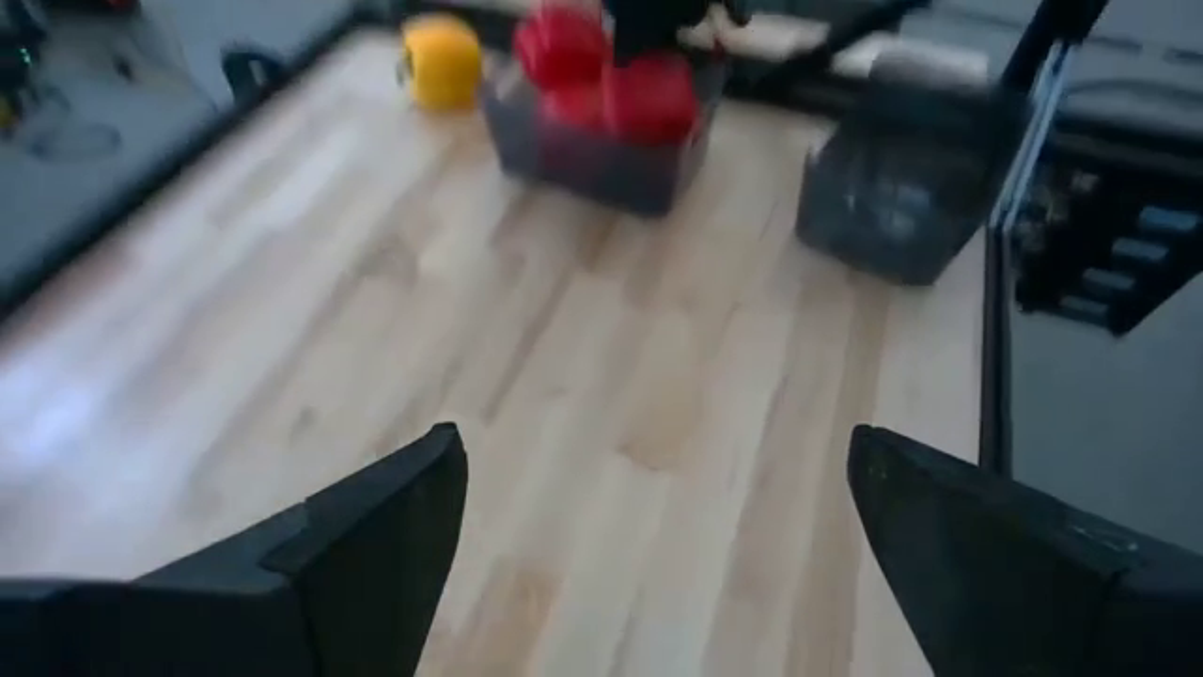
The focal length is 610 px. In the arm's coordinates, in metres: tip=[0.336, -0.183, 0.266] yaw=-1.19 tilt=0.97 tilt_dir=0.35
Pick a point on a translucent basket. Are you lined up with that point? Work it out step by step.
Translucent basket: at (602, 170)
Going straight down, the gripper lands at: (600, 674)
Offset right in the image ≈ -0.003 m
Offset up in the image ≈ 0.379 m
Image right, in the arm's axes = (cos(yaw), sin(yaw)) = (cos(-1.19), sin(-1.19)) = (0.372, -0.928)
Image up, in the arm's axes = (-sin(yaw), cos(yaw)) = (0.928, 0.372)
Move = offset right * image right + offset up * image up = -0.003 * (0.372, -0.928) + 0.379 * (0.928, 0.372) = (0.351, 0.144) m
Goal = tip + move = (0.336, -0.183) + (0.351, 0.144) = (0.687, -0.039) m
Distance to move = sqrt(0.351^2 + 0.144^2) = 0.379 m
Lined up (within 0.02 m)? 0.379 >= 0.02, so no
